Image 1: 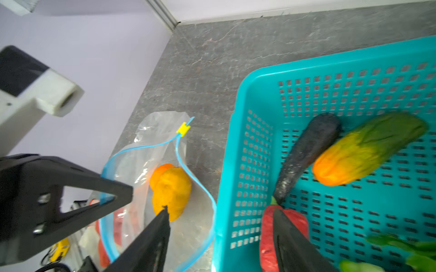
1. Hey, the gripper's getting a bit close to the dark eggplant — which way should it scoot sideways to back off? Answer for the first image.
Left
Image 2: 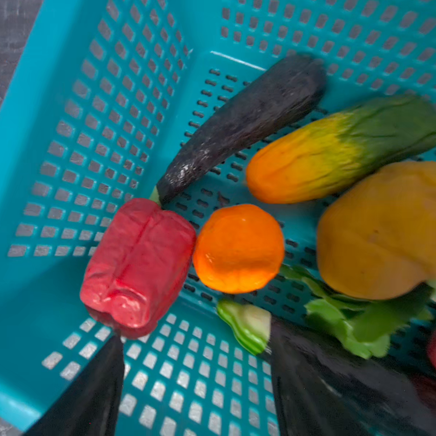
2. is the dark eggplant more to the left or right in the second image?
Right
